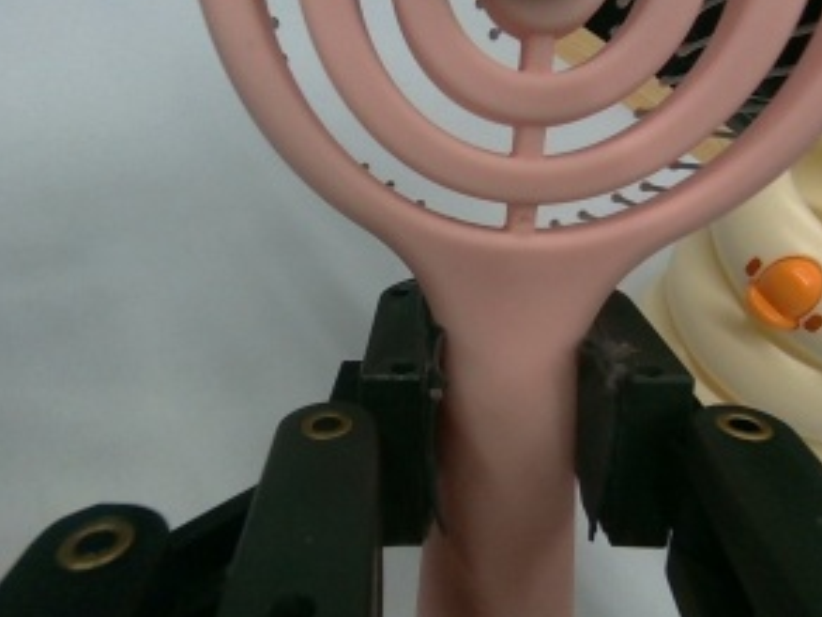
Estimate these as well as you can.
The small orange knob is roughly 20 millimeters across.
The small orange knob sits 171 millimeters from the camera.
Relative to the camera, the pink hairbrush sits at a depth of 75 millimeters.
Measured point to point, the small orange knob located at (783,291) and the pink hairbrush located at (519,277) are 130 millimeters apart.
